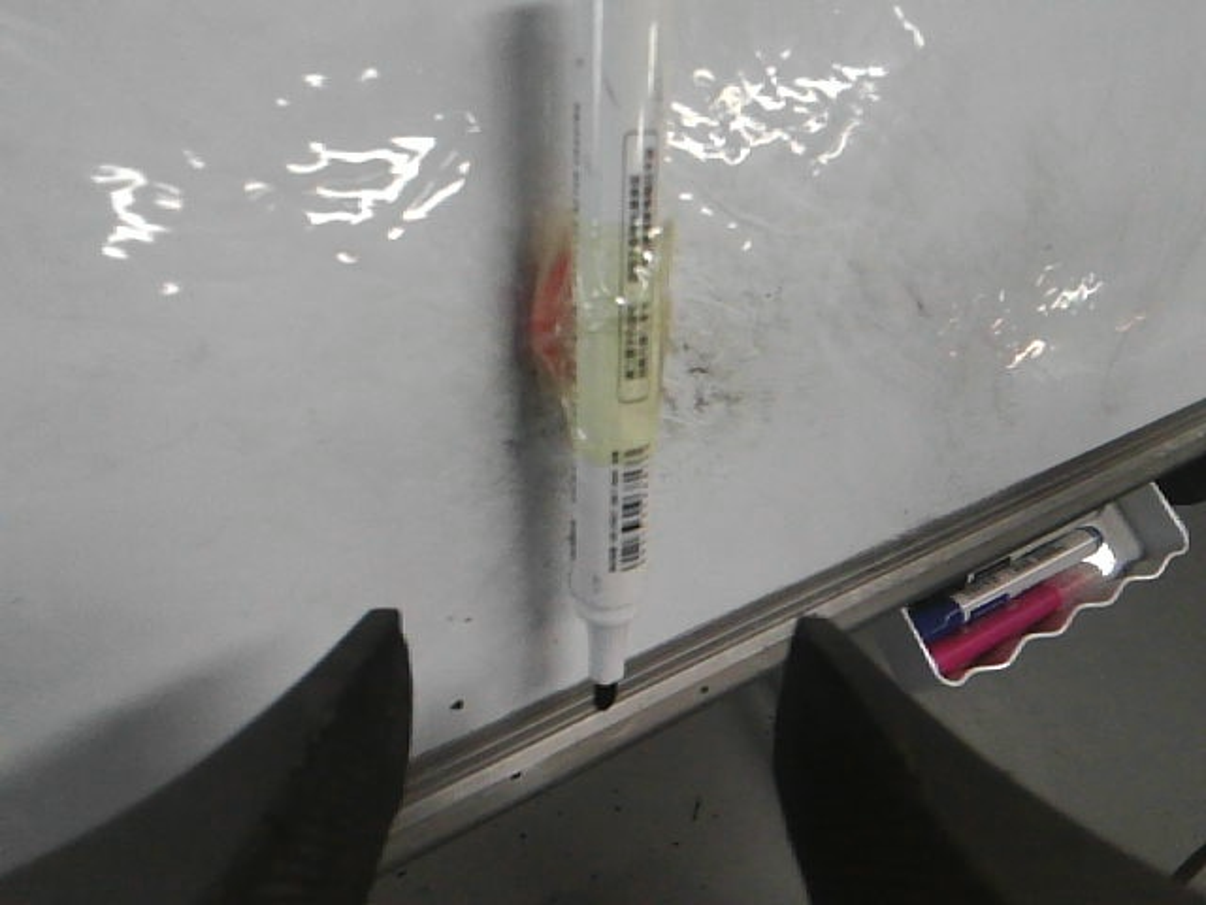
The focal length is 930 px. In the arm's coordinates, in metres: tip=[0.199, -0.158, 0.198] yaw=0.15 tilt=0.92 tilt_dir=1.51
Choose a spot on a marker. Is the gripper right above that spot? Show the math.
Marker: pixel (617, 281)
Where the gripper would land: (461, 791)
Error right in the image ≈ 0.007 m
Error up in the image ≈ 0.077 m
Image right, in the arm's axes = (cos(yaw), sin(yaw)) = (cos(0.15), sin(0.15)) = (0.989, 0.149)
Image up, in the arm's axes = (-sin(yaw), cos(yaw)) = (-0.149, 0.989)
Move = error right · image right + error up · image up = 0.007 · (0.989, 0.149) + 0.077 · (-0.149, 0.989) = (-0.005, 0.077) m
New position = tip + move = (0.199, -0.158) + (-0.005, 0.077) = (0.194, -0.081) m
Distance to move = √((-0.005)² + 0.077²) = 0.077 m
Lined up (within 0.02 m)? 0.077 ≥ 0.02, so no
